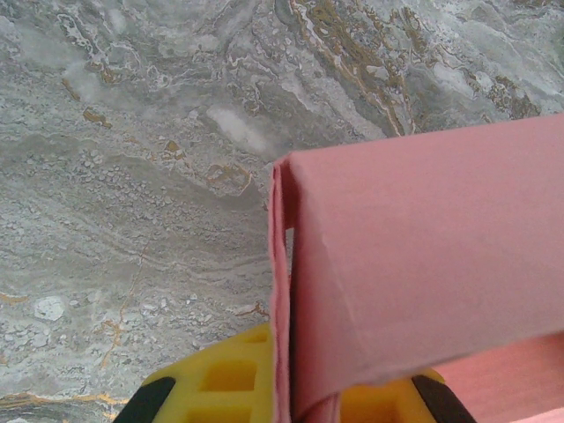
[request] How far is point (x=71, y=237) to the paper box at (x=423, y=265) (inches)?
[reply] ~5.5 inches.
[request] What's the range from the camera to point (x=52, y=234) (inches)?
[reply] ~5.6 inches.
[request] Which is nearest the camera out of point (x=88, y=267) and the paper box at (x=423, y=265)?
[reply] The paper box at (x=423, y=265).
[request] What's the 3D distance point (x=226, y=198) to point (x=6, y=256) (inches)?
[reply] ~3.7 inches.
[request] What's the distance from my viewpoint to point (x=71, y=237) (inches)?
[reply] ~5.7 inches.
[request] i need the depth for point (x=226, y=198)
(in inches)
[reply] ~6.8 inches.
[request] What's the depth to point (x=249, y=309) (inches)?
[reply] ~6.9 inches.
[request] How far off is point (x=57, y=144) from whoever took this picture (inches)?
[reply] ~5.7 inches.
